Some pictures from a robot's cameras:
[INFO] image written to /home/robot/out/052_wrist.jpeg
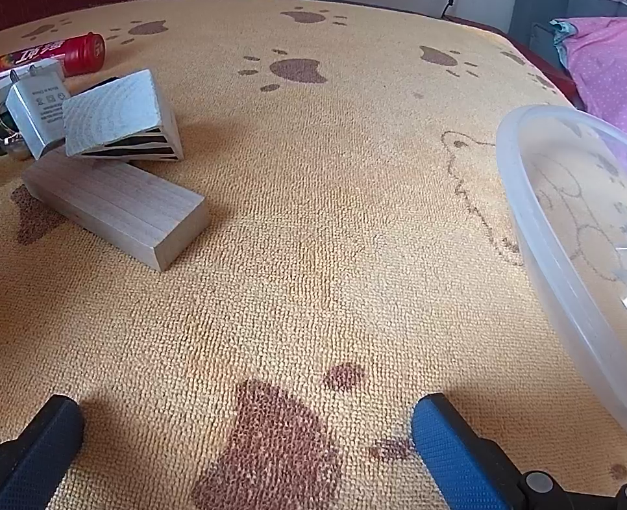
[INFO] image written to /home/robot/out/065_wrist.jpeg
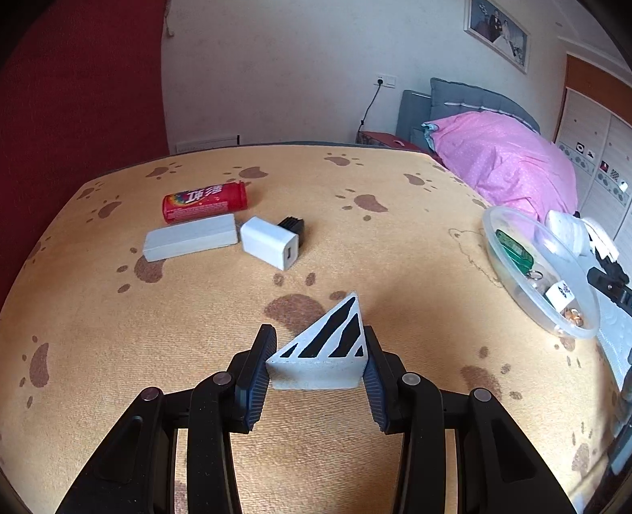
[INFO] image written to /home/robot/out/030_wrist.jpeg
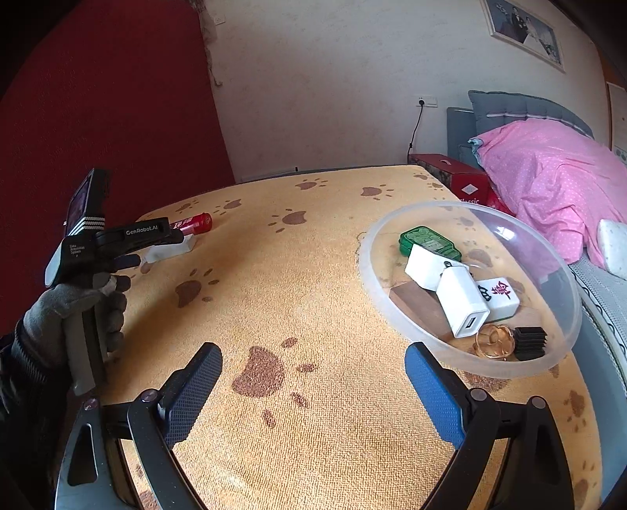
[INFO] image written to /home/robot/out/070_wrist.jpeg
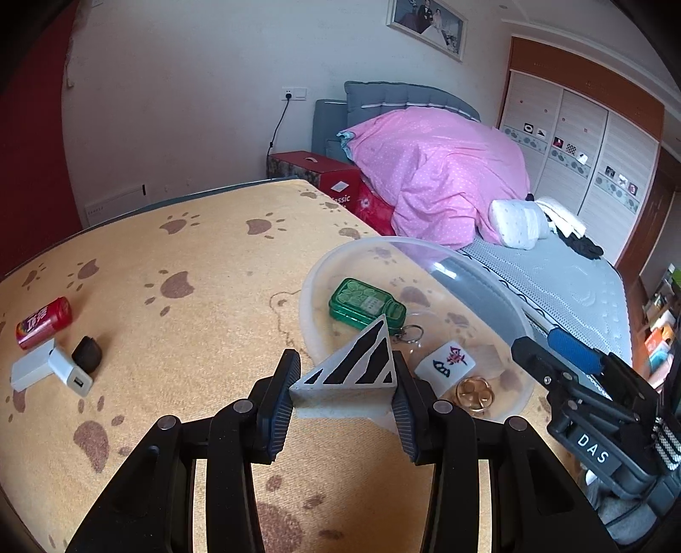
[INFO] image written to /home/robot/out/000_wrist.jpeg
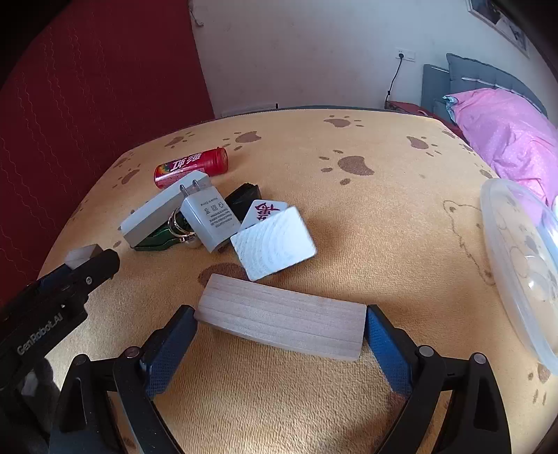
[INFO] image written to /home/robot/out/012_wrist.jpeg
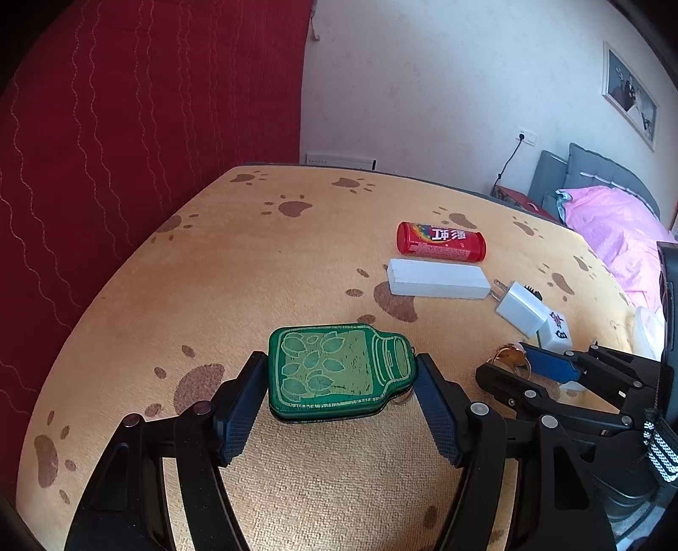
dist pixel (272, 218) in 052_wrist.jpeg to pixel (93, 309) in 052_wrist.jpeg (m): 0.08
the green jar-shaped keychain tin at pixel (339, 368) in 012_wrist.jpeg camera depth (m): 0.11
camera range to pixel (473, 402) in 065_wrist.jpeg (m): 0.06
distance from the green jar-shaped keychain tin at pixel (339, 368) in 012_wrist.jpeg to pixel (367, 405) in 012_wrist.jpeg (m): 0.02
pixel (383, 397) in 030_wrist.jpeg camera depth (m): 0.14
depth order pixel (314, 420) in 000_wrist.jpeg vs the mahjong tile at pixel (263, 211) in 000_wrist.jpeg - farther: mahjong tile at pixel (263, 211) in 000_wrist.jpeg
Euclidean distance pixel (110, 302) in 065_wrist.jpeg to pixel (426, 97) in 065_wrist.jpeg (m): 1.89
